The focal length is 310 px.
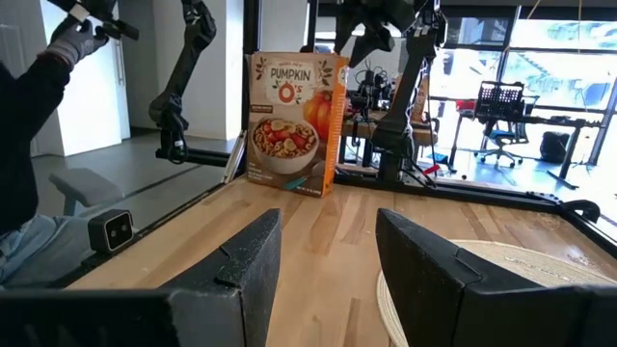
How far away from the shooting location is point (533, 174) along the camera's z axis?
3.378 m

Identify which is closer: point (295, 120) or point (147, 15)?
point (295, 120)

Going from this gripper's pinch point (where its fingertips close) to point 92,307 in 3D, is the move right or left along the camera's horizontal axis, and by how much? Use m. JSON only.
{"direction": "left", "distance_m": 0.034}

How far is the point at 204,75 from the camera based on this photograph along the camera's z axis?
3873 mm

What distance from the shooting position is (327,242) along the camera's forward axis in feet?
1.630

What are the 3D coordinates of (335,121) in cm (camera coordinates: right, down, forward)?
(5.9, -10.9, 64.1)

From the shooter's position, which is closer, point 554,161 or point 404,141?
point 404,141

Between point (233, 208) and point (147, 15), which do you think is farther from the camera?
point (147, 15)

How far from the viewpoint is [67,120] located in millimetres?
3310

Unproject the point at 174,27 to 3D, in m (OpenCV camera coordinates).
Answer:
(-1.616, -1.808, 3.818)

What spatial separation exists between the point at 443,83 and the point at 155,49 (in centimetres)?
359.7

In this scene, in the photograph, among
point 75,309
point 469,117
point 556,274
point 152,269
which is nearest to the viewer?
point 75,309

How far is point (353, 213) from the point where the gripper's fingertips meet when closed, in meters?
0.509

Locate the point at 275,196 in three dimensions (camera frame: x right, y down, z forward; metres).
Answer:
(-0.068, 0.044, 0.670)

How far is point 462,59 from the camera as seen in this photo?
12.390 feet

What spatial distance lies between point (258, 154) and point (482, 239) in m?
0.477

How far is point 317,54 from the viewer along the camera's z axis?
61.7cm

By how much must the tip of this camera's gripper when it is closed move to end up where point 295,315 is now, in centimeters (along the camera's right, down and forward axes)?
(-2.3, 13.3, 22.9)

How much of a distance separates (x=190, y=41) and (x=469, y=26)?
4051 mm

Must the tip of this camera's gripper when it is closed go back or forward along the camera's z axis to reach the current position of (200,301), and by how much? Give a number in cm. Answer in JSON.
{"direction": "back", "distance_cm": 6.8}

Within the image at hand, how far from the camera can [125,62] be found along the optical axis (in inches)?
155.59

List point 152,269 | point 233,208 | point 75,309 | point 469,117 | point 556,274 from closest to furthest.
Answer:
point 75,309
point 152,269
point 556,274
point 233,208
point 469,117

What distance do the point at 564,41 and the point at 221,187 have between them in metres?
4.602

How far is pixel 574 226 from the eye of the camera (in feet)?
2.053

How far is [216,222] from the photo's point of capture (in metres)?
0.533

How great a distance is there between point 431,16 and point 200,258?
2.279ft

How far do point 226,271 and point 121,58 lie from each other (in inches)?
176.72
